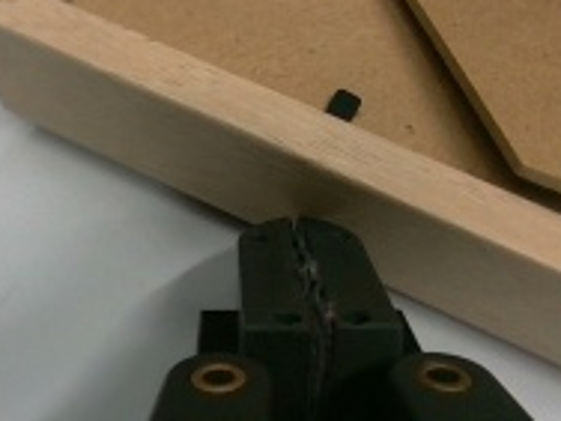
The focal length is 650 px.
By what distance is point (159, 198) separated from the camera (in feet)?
0.393

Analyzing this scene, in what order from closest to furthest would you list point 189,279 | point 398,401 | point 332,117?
point 398,401
point 332,117
point 189,279

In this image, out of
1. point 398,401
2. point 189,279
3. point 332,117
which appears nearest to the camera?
point 398,401

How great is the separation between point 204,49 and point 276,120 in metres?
0.020

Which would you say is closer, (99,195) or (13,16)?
(13,16)

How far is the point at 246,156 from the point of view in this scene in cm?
9.2

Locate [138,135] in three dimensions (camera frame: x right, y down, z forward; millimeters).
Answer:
(-23, -12, 106)

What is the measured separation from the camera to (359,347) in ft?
0.227

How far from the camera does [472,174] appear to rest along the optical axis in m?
0.094

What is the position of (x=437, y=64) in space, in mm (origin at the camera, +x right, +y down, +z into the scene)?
(24, -22, 104)

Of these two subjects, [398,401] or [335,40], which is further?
[335,40]

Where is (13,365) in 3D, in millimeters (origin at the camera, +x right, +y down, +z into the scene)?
(-43, 25, 101)

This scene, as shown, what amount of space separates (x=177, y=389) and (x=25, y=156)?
75 millimetres

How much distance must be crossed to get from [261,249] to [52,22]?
4.5 cm

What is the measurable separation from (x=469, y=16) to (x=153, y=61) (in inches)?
1.92

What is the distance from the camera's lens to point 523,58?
103 millimetres

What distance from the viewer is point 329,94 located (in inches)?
3.88

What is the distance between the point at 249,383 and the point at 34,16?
0.062 meters

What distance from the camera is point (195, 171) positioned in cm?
10.7

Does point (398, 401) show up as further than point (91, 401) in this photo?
No

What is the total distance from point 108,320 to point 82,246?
0.60 inches

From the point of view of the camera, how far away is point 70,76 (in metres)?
0.098

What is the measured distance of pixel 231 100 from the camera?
0.301ft
